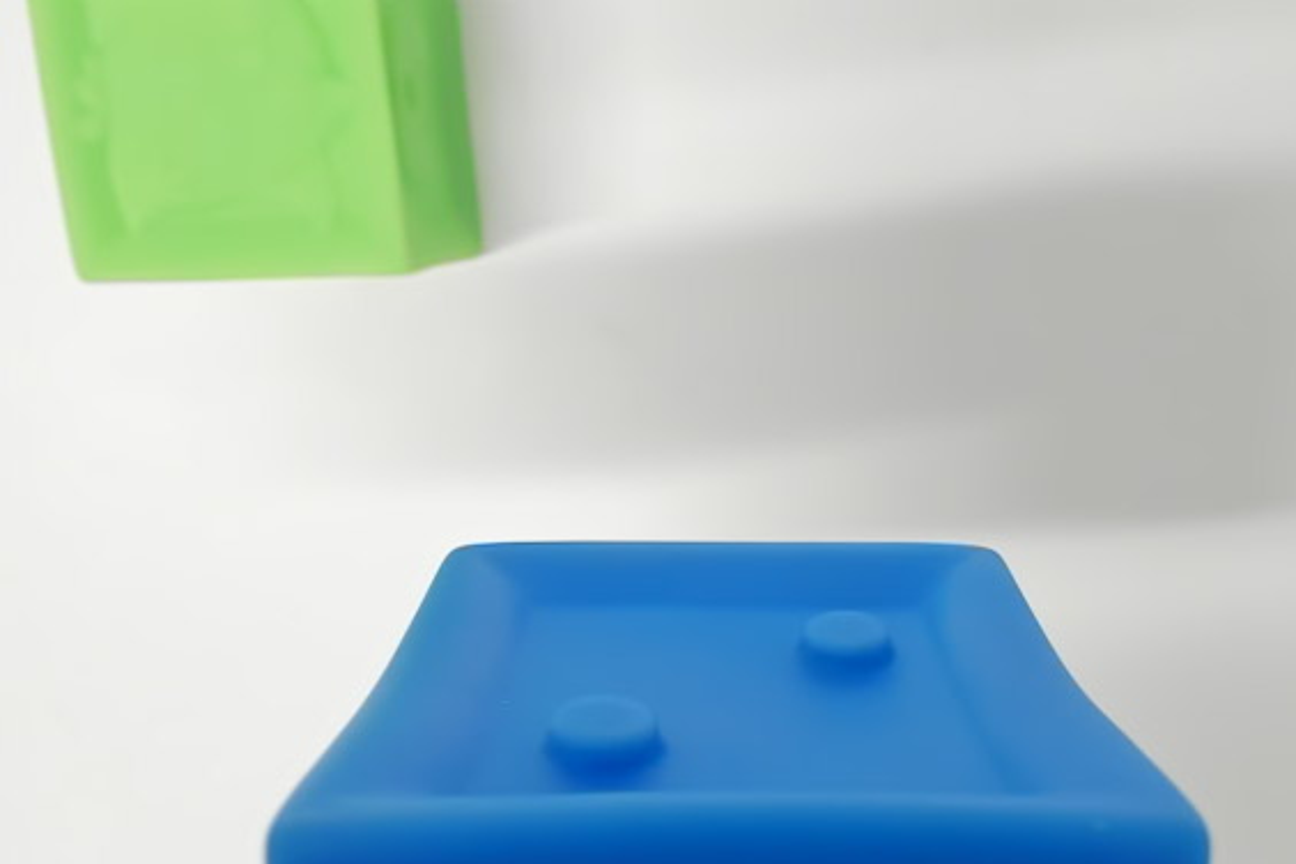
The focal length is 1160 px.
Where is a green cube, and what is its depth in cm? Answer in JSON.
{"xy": [237, 136], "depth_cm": 18.2}
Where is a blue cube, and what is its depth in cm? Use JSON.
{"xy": [676, 821], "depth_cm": 7.0}
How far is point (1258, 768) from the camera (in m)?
0.265
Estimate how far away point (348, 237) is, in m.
0.187
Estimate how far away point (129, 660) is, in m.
0.263
